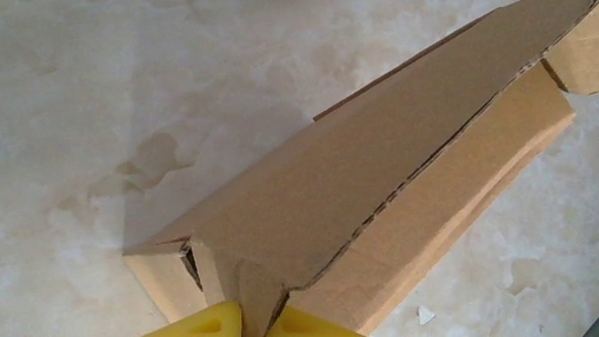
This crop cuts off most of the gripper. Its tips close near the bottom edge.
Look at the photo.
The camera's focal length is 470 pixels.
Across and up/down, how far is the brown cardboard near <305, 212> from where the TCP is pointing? 0.011 m to the right and 0.019 m up.
